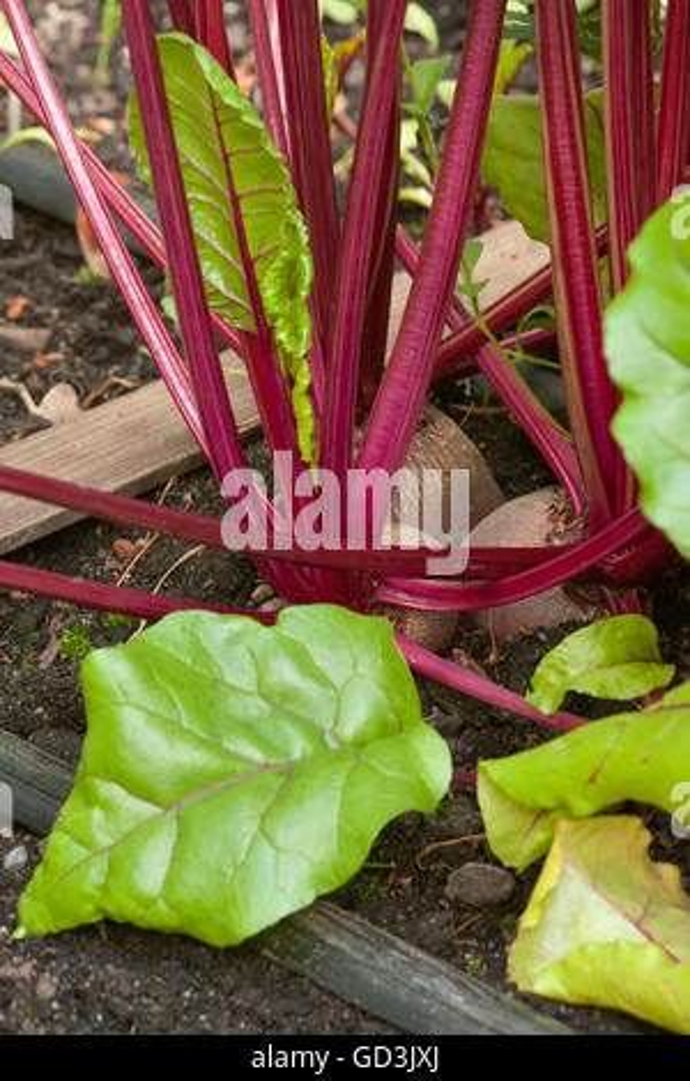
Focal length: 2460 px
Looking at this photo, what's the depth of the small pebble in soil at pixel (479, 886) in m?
0.968 m
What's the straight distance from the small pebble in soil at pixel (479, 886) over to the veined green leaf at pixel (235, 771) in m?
0.109 m
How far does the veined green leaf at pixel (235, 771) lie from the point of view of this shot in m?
0.942 m
